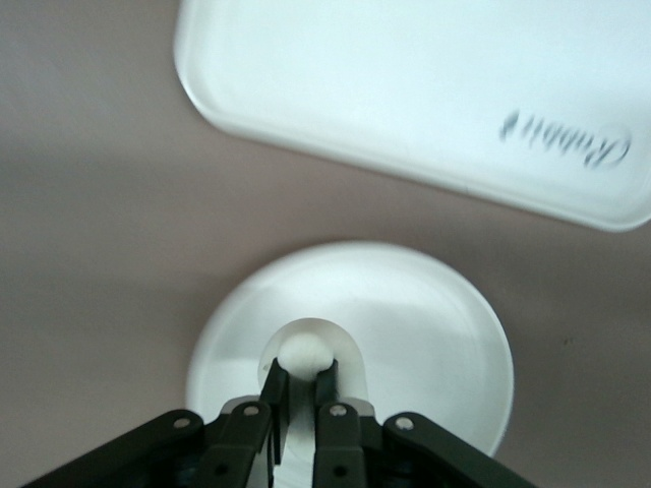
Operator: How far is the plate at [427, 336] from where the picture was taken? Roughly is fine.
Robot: 25 centimetres
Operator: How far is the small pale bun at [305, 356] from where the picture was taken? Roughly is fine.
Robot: 15 centimetres
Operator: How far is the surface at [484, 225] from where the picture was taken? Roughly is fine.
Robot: 25 centimetres
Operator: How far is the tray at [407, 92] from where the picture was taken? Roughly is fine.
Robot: 22 centimetres
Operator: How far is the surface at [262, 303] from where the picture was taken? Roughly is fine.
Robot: 24 centimetres
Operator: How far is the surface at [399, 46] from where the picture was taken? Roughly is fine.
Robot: 22 centimetres
